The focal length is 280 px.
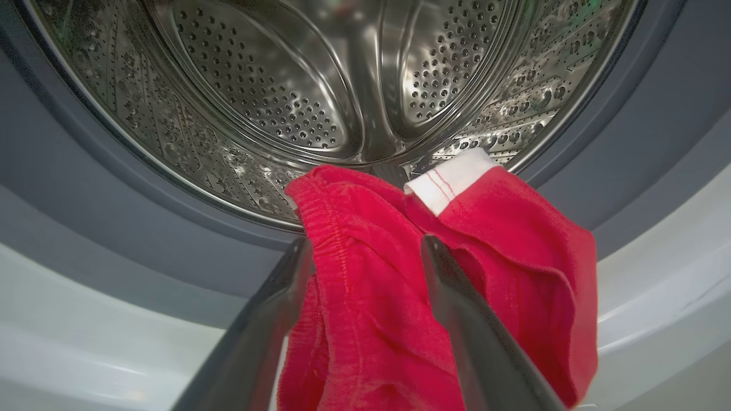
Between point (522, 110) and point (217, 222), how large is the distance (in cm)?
36.8

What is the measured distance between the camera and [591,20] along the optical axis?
263mm

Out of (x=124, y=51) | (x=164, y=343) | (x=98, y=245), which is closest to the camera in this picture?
(x=98, y=245)

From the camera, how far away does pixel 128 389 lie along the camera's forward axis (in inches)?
6.31

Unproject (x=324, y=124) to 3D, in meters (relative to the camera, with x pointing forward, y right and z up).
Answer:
(0.445, -0.067, 0.147)

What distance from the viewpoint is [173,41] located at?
14.11 inches

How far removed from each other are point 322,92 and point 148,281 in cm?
36.0

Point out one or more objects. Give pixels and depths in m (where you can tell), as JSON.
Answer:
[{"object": "grey gasket", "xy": [115, 189], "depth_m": 0.137}, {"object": "steel drum", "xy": [320, 85], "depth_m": 0.407}, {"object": "red garment", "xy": [514, 285]}]

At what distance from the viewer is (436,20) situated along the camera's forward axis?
374mm

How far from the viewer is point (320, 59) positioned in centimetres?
38.0

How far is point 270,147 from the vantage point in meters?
0.451

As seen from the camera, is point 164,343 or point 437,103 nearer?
point 164,343

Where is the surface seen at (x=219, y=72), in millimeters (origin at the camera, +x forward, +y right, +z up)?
(393, -212, 207)

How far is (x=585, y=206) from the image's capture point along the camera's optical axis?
15.1 centimetres

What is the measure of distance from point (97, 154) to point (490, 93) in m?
0.449

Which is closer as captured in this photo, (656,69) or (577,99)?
(656,69)

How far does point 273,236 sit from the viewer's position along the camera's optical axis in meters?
0.198

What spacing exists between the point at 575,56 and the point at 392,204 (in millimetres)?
293
